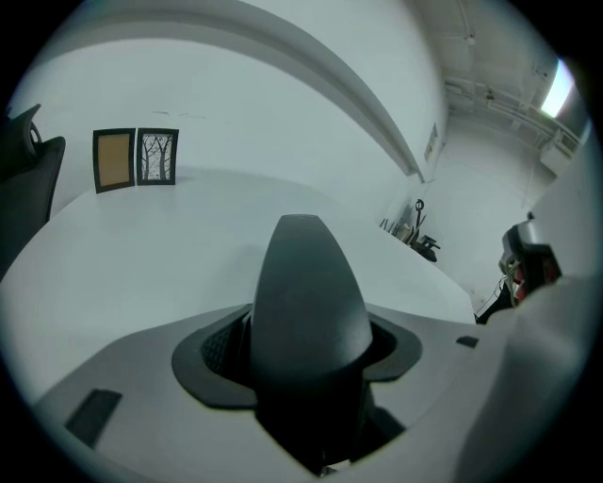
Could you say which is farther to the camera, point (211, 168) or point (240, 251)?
point (211, 168)

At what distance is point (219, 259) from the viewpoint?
0.578 feet

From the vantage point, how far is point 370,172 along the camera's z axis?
3.861 feet

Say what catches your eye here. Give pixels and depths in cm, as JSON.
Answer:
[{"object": "telephone", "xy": [306, 303], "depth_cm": 8.0}]

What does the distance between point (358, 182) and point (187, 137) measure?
48.51 inches

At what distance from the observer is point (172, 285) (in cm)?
11.8

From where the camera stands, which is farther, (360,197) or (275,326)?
(360,197)

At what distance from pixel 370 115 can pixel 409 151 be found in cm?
66.4

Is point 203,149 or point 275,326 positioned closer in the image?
point 275,326

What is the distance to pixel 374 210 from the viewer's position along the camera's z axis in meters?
1.613

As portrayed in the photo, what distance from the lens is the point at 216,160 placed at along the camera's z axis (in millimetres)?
550

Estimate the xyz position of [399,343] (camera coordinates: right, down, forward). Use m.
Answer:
(0.047, 0.051, 0.051)

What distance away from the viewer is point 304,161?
31.40 inches

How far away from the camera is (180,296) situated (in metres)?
0.113

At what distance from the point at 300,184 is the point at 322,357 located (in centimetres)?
85.6

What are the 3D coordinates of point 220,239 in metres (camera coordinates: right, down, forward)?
(-0.131, 0.002, 0.210)

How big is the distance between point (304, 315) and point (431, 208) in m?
2.863

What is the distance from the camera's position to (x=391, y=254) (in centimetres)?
38.6
